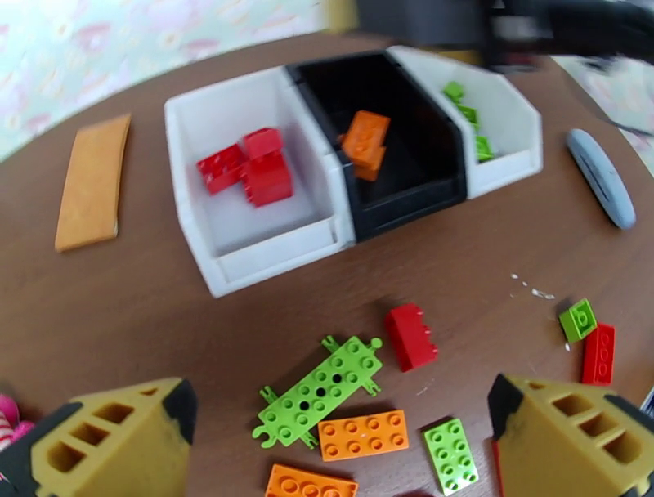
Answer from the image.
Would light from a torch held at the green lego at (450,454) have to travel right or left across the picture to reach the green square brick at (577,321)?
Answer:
right
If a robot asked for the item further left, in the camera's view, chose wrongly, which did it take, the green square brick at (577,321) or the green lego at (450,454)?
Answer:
the green square brick
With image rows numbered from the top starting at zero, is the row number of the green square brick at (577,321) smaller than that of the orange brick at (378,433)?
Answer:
yes
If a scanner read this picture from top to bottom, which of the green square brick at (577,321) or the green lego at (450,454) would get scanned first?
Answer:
the green square brick
